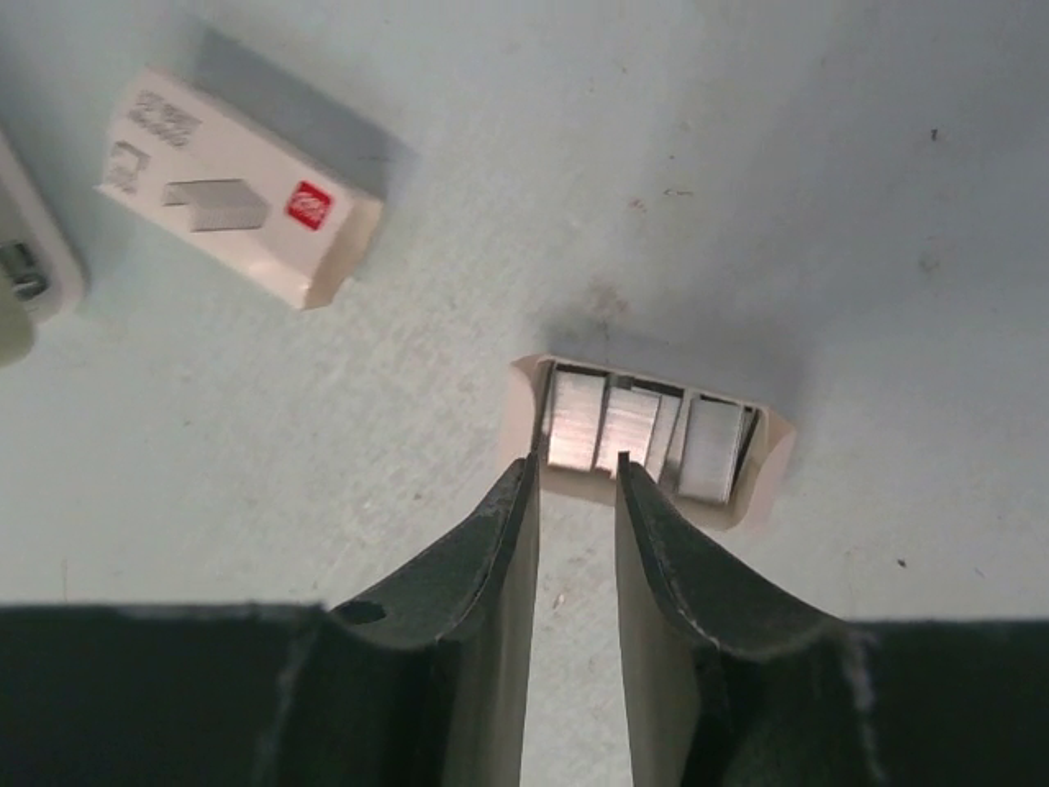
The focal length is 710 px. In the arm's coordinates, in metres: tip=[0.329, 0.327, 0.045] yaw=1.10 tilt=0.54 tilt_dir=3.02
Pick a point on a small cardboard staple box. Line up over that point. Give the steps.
Small cardboard staple box: pixel (207, 176)
Spot straight below the gripper: (594, 430)
Offset right in the image: about -0.082 m
Offset up in the image: about 0.058 m
Image right, in the arm's axes = (cos(yaw), sin(yaw)) = (cos(1.10), sin(1.10)) = (0.454, 0.891)
Image up, in the arm's axes = (-sin(yaw), cos(yaw)) = (-0.891, 0.454)
Move = offset right * image right + offset up * image up = -0.082 * (0.454, 0.891) + 0.058 * (-0.891, 0.454) = (-0.089, -0.047) m
Goal = tip + move = (0.329, 0.327) + (-0.089, -0.047) = (0.240, 0.280) m
Distance to move = sqrt((-0.089)^2 + (-0.047)^2) = 0.101 m
Lined up before the move (within 0.02 m)? 0.101 >= 0.02, so no
